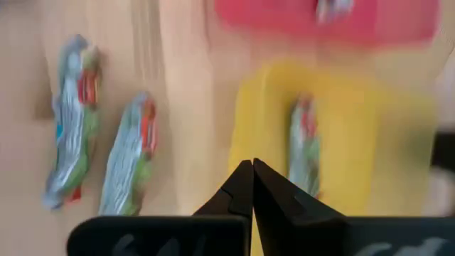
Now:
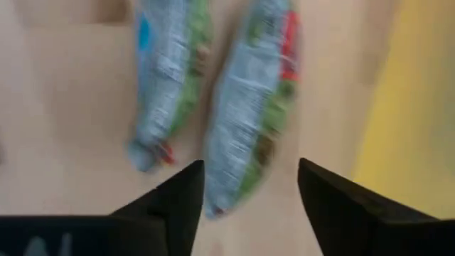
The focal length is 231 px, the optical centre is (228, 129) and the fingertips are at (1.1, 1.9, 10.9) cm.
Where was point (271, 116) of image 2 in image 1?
[139, 174]
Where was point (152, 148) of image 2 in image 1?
[61, 195]
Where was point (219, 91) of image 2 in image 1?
[109, 157]
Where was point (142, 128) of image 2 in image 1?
[53, 183]
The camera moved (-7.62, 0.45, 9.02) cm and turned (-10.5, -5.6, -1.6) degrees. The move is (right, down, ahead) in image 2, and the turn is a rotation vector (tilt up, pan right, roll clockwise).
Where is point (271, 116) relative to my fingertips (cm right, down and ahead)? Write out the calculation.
Match in image 1: (139, 174)
Lens distortion: small
Without the rotation = (139, 174) rotated by (10.5, 5.6, 1.6) degrees = (165, 128)
Shift in x = 165 - 271 = -106 px
Pixels from centre = 165 - 228 = -63 px
Depth = (focal length * move right - pixels from centre * move ahead) / shift = (231 * (-7.62) - (-63) * 9.02) / (-106) = (-1760.22 - (-568.26)) / (-106) = -1191.96 / (-106) = 11.2 cm
Right of the camera = (x - centre x) * depth / focal length = (271 - 228) * 11.2 / 231 = 2.1 cm
Down from the camera = (y - centre y) * depth / focal length = (116 - 129) * 11.2 / 231 = -0.6 cm
From the fingertips = (right, down, depth) - fingertips = (2.1, -0.6, 11.2) - (1.1, 1.9, 10.9) = (1.0, -2.5, 0.3) cm
If I closed now, would that point be between the fingertips? no
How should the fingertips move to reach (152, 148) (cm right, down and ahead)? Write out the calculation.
Match in image 1: (61, 195)
Lens distortion: small
Without the rotation = (61, 195) rotated by (10.5, 5.6, 1.6) degrees = (97, 145)
Shift in x = 97 - 152 = -55 px
Pixels from centre = 97 - 228 = -131 px
Depth = (focal length * move right - pixels from centre * move ahead) / shift = (231 * (-7.62) - (-131) * 9.02) / (-55) = (-1760.22 - (-1181.62)) / (-55) = -578.6 / (-55) = 10.5 cm
Right of the camera = (x - centre x) * depth / focal length = (152 - 228) * 10.5 / 231 = -3.5 cm
Down from the camera = (y - centre y) * depth / focal length = (148 - 129) * 10.5 / 231 = 0.9 cm
From the fingertips = (right, down, depth) - fingertips = (-3.5, 0.9, 10.5) - (1.1, 1.9, 10.9) = (-4.6, -1.0, -0.4) cm
If I closed now, would that point be between the fingertips? maybe
